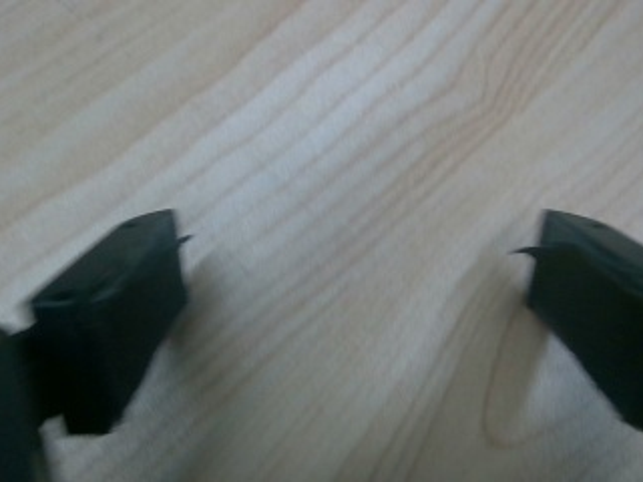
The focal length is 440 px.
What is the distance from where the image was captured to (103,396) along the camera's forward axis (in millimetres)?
64

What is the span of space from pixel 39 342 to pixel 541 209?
11.1 centimetres

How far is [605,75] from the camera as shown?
0.126 metres

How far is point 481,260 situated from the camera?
107 millimetres

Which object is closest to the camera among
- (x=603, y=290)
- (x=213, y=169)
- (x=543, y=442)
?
(x=603, y=290)

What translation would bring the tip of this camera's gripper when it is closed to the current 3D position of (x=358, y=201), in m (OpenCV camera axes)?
(-0.001, -0.012, 0.001)

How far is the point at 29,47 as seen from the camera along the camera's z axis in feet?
0.418

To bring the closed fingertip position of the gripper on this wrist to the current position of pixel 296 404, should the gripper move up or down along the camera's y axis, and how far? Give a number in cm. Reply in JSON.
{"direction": "down", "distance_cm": 3.4}

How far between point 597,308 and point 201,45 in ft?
0.398

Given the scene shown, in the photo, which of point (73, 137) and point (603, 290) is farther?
point (73, 137)

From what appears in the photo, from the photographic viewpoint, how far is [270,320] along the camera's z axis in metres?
0.102

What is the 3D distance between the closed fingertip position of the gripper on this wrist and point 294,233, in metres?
0.018

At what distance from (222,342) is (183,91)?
0.071 meters

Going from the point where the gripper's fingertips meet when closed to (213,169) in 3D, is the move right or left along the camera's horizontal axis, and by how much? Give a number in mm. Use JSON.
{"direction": "left", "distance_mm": 39}

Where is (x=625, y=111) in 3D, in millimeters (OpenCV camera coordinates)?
(86, -37, 122)

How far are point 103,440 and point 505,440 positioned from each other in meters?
0.087

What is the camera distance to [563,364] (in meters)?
0.099

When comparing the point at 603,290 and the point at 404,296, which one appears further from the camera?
the point at 404,296

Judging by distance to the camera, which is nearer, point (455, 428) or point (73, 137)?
point (455, 428)

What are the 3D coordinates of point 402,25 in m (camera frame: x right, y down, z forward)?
(0.025, -0.066, 0.132)

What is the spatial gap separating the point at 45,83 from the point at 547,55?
14.6 centimetres

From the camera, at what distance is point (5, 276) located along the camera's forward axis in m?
0.106

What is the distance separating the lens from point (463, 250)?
0.108 metres

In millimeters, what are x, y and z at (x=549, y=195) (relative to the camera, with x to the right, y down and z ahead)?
(60, -12, 113)

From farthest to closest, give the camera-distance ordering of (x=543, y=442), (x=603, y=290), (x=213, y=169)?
(x=213, y=169)
(x=543, y=442)
(x=603, y=290)

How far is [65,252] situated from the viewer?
0.107 m
